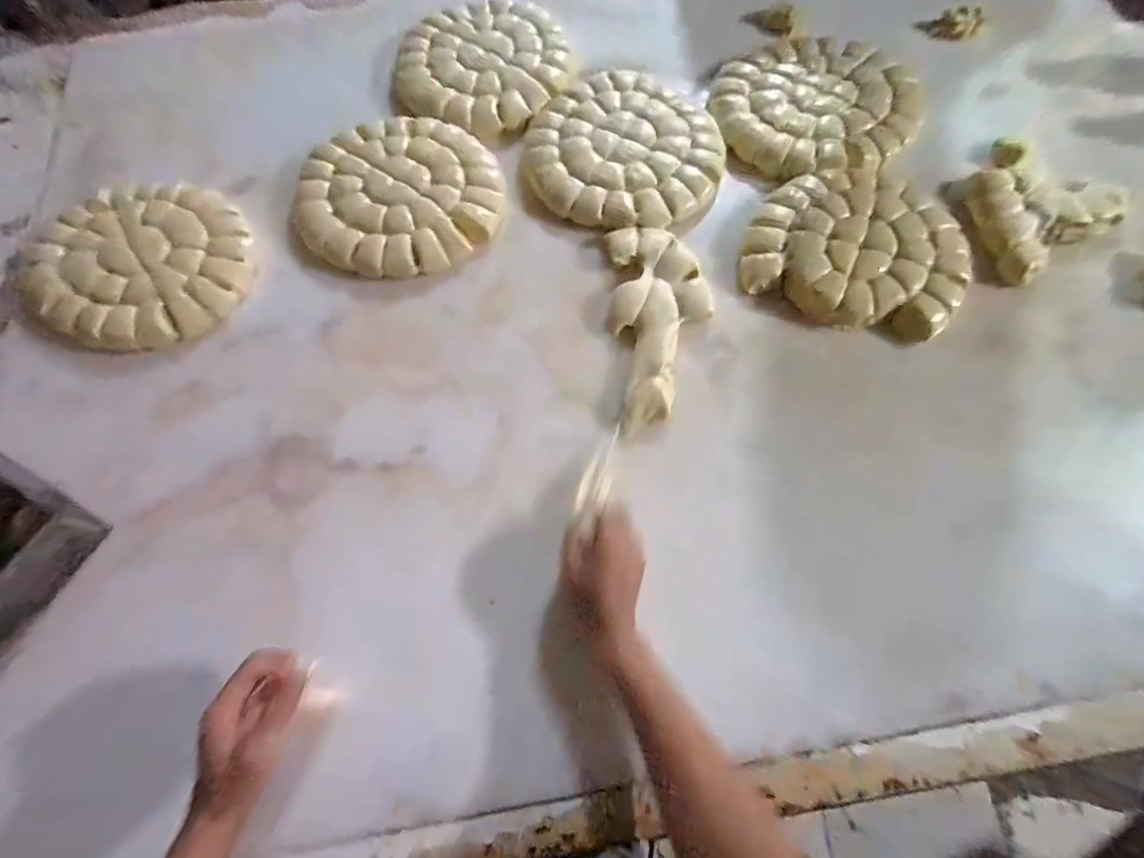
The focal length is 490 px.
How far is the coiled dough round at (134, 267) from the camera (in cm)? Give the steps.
Edges: (16, 268), (253, 268)
Real span: about 30.2 cm
Span in the image = 253 - 16 = 237 px
Distance from the camera = focal length * real span / span in the image = 490 * 30.2 / 237 = 62.4 cm
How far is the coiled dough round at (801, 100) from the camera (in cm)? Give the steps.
Edges: (715, 121), (921, 89)
Real span: about 28.8 cm
Span in the image = sqrt((921 - 715)^2 + (121 - 89)^2) = 208 px
Distance from the camera = focal length * real span / span in the image = 490 * 28.8 / 208 = 67.8 cm
